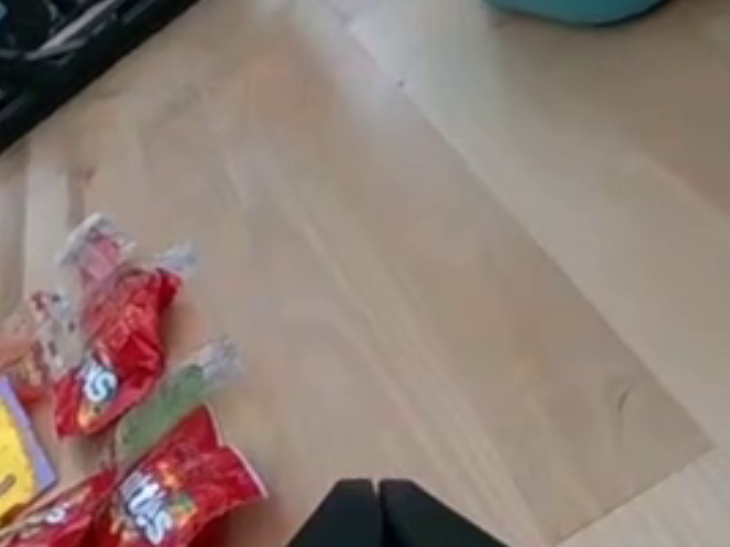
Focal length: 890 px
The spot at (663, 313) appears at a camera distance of 26.3 centimeters.
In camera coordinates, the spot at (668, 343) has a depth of 25.4 centimeters.
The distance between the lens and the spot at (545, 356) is 27.3 centimeters.
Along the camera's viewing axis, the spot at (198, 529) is 26.8 centimeters out.
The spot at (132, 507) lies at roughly 28.8 centimeters from the camera.
